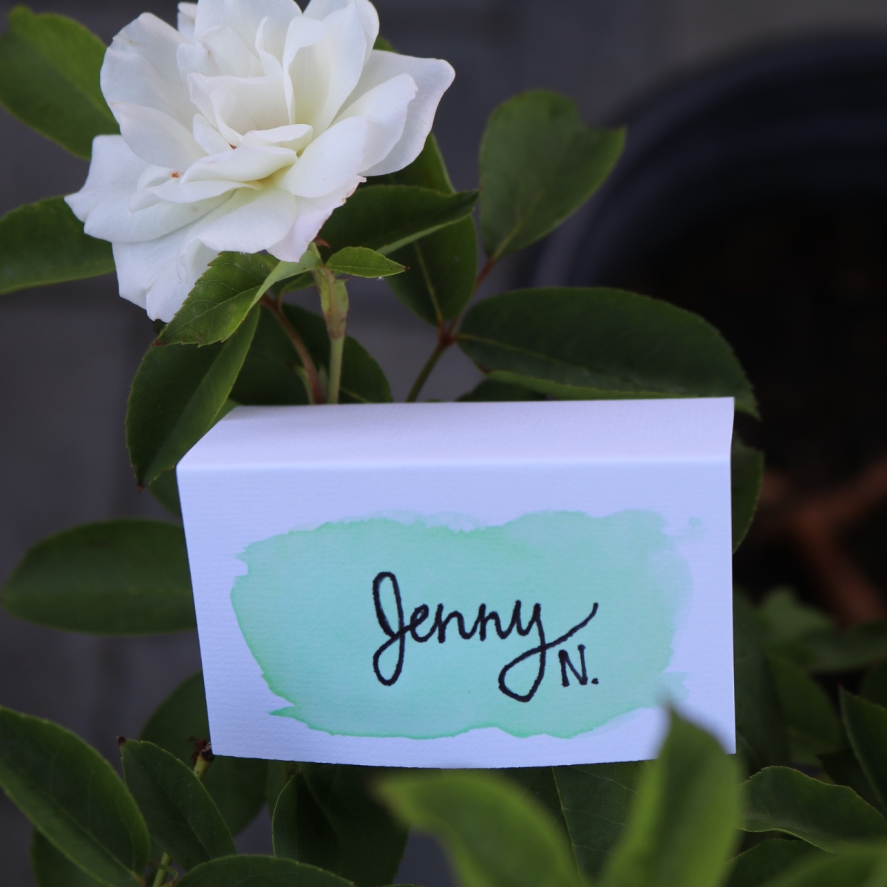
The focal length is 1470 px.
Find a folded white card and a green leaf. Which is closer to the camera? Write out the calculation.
Folded white card: at (461, 580), depth ~ 22.8 cm
Green leaf: at (599, 347), depth ~ 26.9 cm
Compare the depths: 22.8 < 26.9
Answer: folded white card
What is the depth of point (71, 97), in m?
0.26
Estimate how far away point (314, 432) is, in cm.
23.1
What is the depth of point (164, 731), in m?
0.28
